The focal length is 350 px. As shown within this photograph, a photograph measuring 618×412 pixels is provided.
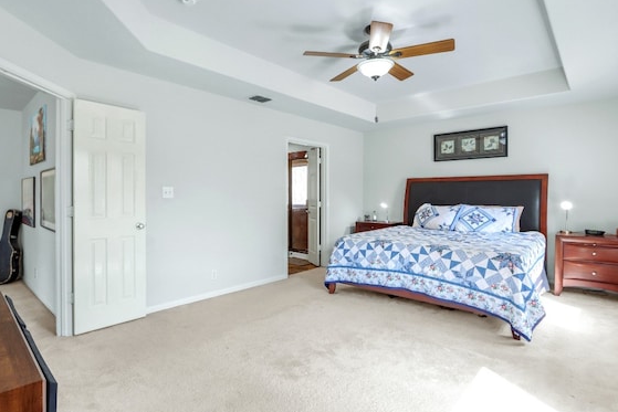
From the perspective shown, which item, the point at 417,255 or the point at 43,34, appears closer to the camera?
the point at 43,34

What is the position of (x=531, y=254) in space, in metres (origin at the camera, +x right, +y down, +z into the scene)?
(2.15, 0.47, 3.42)

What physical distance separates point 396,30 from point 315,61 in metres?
0.99

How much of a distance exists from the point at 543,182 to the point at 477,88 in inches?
59.3

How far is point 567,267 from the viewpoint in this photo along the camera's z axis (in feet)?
13.4

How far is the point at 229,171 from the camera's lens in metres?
4.22

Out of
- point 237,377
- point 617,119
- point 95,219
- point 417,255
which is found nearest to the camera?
point 237,377

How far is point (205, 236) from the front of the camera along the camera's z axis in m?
3.98

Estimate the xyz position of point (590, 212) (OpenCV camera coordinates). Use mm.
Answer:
(3479, 81, 4386)

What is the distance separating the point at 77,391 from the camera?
2.08 m

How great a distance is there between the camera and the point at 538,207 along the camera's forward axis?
15.2 feet

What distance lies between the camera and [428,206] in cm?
517

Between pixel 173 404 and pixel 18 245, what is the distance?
4.23m

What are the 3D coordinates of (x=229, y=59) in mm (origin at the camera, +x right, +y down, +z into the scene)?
(-804, -1479, 3458)

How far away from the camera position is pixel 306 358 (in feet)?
8.32

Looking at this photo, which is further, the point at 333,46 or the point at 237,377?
the point at 333,46

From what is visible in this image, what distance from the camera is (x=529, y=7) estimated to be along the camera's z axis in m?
2.76

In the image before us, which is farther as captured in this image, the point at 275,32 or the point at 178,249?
the point at 178,249

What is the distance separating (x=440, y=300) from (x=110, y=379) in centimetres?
284

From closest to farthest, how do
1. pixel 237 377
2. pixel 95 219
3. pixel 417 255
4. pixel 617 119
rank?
pixel 237 377, pixel 95 219, pixel 417 255, pixel 617 119

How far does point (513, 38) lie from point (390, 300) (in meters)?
2.89

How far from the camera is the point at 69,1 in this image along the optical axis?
7.09ft

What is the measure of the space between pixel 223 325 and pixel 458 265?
7.39ft
